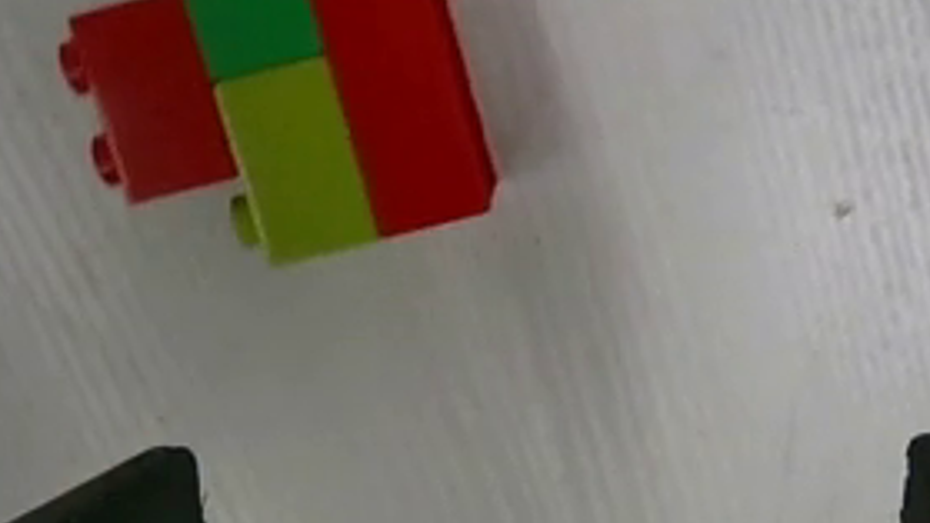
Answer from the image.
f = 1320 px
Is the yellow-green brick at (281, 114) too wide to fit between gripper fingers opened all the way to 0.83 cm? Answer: yes
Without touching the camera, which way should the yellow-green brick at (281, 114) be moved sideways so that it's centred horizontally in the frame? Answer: right
